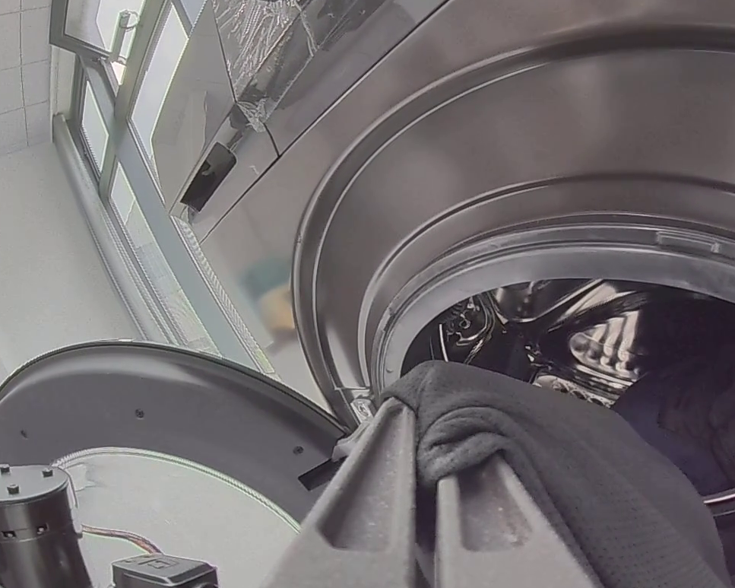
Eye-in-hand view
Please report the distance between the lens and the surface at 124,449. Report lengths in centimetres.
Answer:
30.9
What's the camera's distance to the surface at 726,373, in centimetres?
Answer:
28.6
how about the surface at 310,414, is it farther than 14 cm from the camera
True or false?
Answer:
true
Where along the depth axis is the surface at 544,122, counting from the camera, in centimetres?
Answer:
12.1
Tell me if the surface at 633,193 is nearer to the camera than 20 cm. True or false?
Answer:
true
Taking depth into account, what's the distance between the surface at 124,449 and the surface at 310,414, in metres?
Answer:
0.161
